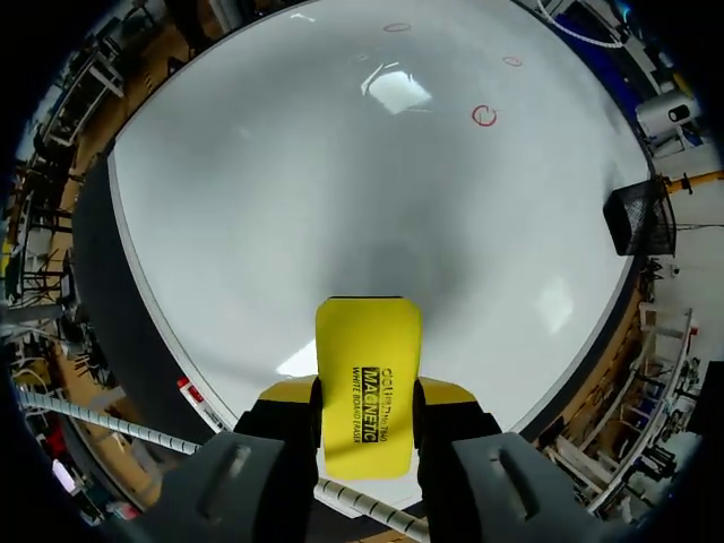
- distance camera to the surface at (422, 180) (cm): 16.3
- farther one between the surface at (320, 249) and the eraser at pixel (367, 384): surface at (320, 249)
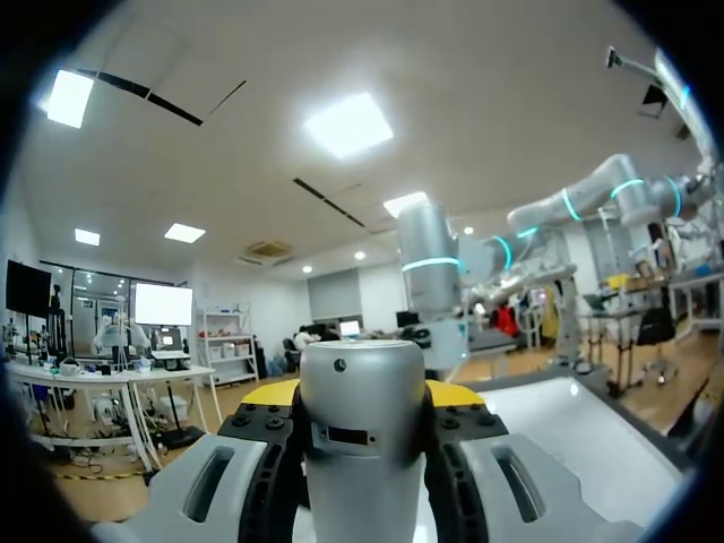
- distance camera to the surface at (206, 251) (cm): 381.1
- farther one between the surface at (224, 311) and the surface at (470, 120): surface at (224, 311)
